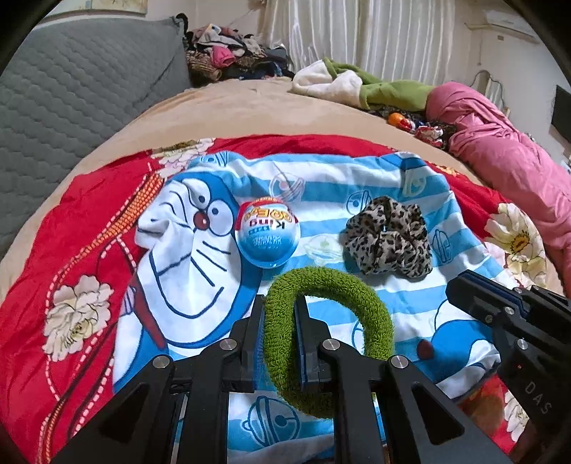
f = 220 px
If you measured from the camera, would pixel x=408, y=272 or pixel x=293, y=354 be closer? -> Pixel x=293, y=354.
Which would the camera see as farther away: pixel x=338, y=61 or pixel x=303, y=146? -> Pixel x=338, y=61.
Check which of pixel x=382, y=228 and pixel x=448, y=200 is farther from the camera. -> Pixel x=448, y=200.
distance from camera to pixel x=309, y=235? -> ~210 millimeters.
